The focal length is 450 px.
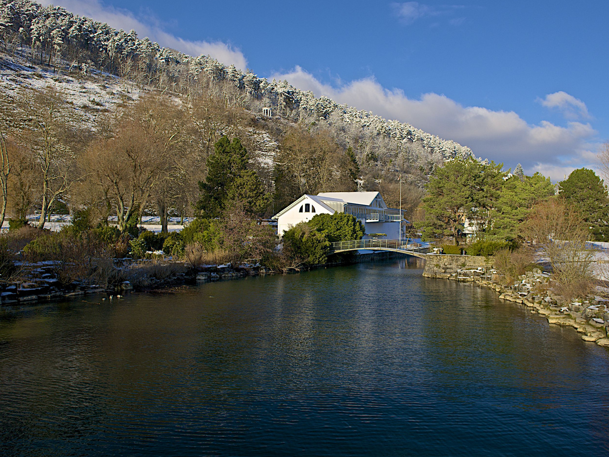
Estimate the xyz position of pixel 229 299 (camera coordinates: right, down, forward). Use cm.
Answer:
(-411, 389, 2515)

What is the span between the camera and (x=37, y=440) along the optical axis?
943 cm

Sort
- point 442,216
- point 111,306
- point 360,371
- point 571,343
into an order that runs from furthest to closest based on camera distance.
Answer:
point 442,216, point 111,306, point 571,343, point 360,371

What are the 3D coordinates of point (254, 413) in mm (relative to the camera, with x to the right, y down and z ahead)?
(-1156, 4305, 10627)

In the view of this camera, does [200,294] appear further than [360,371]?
Yes

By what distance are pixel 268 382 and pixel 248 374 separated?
0.94 metres

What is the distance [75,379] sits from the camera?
12.7 m

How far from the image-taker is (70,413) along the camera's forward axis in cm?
1064

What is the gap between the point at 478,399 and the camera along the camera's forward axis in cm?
1158

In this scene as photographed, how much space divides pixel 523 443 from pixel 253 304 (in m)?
16.3

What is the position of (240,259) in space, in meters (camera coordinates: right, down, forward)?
(-5.16, 2.48, 37.12)

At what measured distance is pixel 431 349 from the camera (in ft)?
52.6

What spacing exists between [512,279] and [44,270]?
28410 mm

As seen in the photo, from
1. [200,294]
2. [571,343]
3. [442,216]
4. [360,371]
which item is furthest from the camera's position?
[442,216]

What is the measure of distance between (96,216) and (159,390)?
34446mm

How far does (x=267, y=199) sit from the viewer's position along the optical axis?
46.6m

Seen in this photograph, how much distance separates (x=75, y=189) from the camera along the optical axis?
43.4 metres

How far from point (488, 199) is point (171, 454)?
132 feet

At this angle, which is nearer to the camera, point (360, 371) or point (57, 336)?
point (360, 371)

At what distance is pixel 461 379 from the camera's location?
13068 mm

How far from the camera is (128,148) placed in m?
35.7

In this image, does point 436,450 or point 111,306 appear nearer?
point 436,450

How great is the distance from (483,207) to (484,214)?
669 mm
